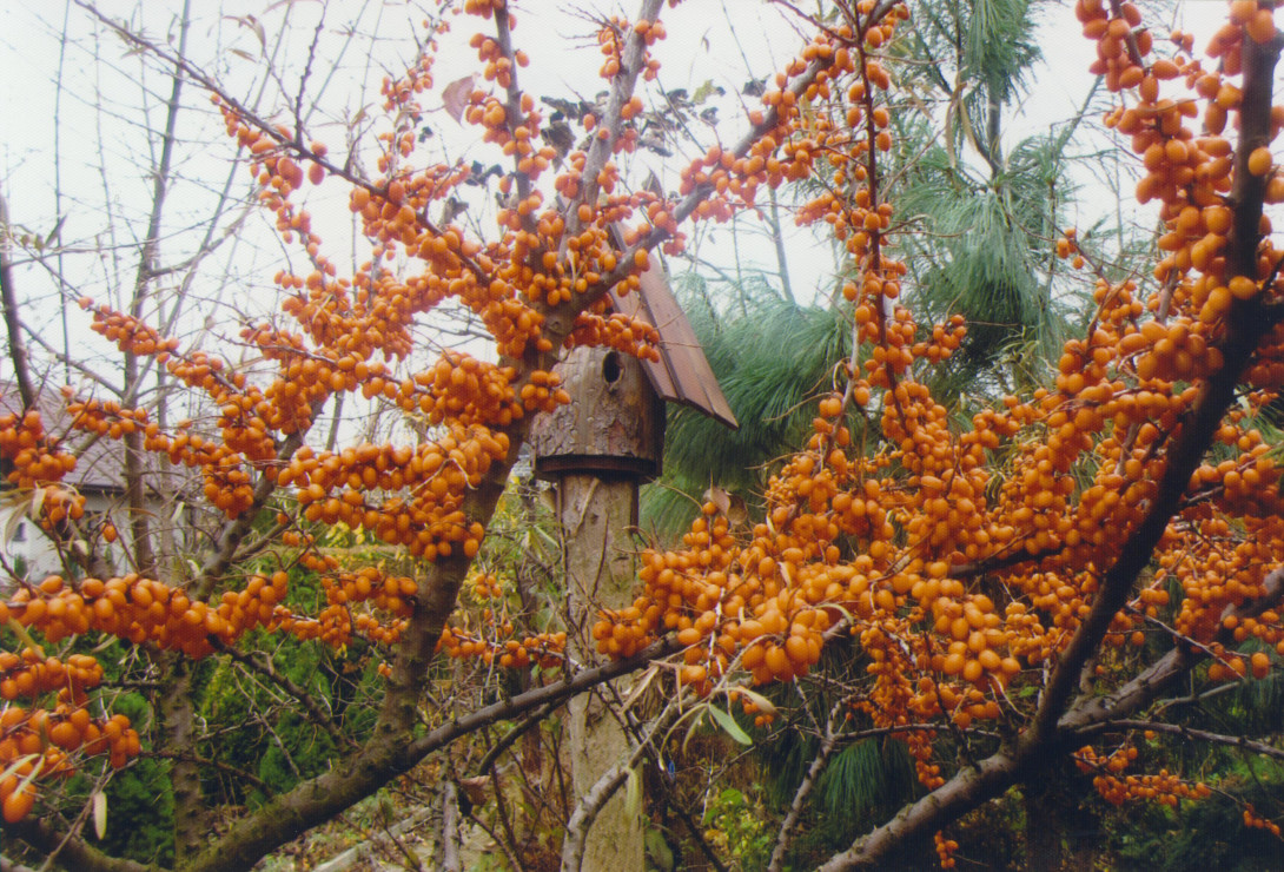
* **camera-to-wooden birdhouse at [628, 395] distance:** 1.179 m
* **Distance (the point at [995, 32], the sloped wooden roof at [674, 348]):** 0.990 m
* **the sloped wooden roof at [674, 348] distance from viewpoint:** 1.200 m
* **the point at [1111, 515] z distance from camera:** 0.573 m
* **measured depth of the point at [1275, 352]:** 0.496 m
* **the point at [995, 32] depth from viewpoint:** 1.609 m
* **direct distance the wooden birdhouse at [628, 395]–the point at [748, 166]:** 0.494 m
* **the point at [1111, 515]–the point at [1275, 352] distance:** 0.139 m
